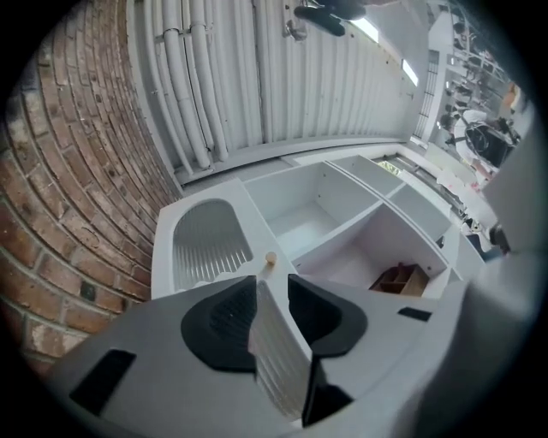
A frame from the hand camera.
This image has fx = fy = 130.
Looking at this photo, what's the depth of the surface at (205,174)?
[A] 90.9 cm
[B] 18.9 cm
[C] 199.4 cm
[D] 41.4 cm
[A]

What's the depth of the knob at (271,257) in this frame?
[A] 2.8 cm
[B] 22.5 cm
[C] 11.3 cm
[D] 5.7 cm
[B]

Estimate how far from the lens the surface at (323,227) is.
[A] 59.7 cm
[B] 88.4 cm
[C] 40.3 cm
[A]

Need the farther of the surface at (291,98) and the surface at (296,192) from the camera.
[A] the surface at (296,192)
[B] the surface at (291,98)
[B]

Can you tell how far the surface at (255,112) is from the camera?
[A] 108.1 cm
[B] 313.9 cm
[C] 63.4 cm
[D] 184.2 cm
[A]

